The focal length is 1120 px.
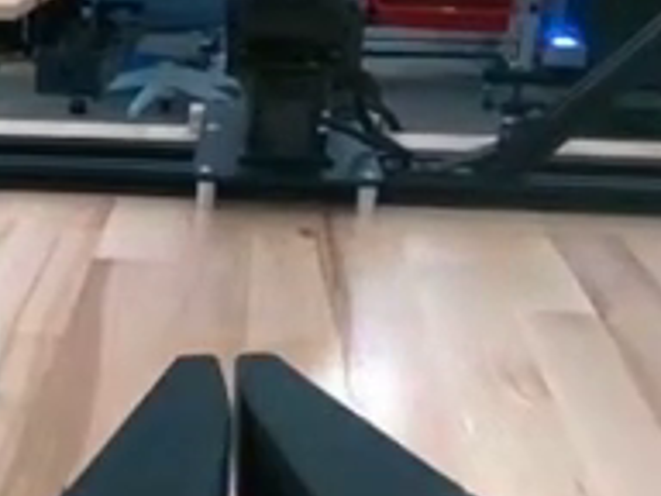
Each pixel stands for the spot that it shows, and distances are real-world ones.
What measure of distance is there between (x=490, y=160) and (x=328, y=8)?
0.522 feet

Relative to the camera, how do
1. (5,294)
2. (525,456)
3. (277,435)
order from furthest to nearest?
(5,294), (525,456), (277,435)

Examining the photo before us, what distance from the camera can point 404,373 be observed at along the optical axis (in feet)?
1.800

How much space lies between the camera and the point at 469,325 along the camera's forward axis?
607 millimetres

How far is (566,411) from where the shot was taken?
525mm

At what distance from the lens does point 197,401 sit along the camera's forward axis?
93 mm

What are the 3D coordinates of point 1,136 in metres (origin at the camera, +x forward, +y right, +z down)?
(0.819, -0.250, -0.085)

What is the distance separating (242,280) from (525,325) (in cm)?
15.4

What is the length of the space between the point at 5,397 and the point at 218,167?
306 mm

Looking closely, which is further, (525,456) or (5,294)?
(5,294)

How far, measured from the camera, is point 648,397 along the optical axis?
547 mm

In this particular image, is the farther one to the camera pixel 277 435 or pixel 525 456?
pixel 525 456

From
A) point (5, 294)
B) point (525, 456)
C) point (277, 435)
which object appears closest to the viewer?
point (277, 435)

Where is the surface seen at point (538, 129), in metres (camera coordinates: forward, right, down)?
(0.773, 0.133, -0.079)

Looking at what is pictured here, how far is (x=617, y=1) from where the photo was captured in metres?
3.807

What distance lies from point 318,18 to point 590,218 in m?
0.229

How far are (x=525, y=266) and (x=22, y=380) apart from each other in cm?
31.6

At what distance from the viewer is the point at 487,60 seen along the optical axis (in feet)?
13.507

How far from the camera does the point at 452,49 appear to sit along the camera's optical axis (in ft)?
13.644

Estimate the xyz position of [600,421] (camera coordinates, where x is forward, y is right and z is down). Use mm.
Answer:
(521, 115, 76)

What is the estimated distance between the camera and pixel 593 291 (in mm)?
661

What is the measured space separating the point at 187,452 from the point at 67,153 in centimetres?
74.5
